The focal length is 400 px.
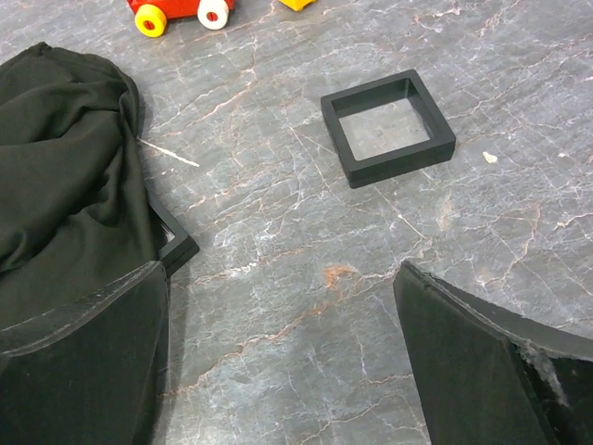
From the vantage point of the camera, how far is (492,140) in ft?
0.868

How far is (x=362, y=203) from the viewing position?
258 millimetres

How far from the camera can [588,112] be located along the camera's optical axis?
26.3 centimetres

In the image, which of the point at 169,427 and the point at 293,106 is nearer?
the point at 169,427

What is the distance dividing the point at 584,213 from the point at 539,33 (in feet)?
0.507

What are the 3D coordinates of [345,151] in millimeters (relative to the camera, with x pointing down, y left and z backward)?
(-45, -31, -258)

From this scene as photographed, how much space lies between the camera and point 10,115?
1.020 ft

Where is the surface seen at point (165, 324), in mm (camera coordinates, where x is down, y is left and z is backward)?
(62, 80, -240)

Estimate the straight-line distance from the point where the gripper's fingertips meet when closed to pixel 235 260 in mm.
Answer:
109

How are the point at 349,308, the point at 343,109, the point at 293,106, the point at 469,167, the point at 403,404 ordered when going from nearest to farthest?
the point at 403,404, the point at 349,308, the point at 469,167, the point at 343,109, the point at 293,106

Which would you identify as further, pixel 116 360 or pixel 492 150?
pixel 492 150

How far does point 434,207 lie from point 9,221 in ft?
0.831

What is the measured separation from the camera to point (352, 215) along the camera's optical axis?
0.835 ft

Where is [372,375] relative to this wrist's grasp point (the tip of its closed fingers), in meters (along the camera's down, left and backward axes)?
(0.062, -0.045, -0.058)

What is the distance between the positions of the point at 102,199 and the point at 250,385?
0.500 feet

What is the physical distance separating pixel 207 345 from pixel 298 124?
16.8cm

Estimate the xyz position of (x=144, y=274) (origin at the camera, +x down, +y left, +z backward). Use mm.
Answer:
(17, 49, -126)

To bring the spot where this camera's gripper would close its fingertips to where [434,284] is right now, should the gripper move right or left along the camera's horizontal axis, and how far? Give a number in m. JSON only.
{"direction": "right", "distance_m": 0.046}

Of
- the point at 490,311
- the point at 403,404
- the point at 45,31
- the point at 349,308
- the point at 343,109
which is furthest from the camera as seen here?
the point at 45,31

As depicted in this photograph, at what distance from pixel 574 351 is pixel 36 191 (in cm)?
27.9

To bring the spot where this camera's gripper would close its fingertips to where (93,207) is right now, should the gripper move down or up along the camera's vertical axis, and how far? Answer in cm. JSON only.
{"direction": "up", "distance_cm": 2.7}

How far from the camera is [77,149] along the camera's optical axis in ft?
0.893

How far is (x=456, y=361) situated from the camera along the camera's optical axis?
0.319ft

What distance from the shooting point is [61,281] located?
218 mm

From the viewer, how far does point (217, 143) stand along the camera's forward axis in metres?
0.304

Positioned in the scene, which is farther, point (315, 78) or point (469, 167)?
point (315, 78)

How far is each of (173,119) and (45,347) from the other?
0.918 feet
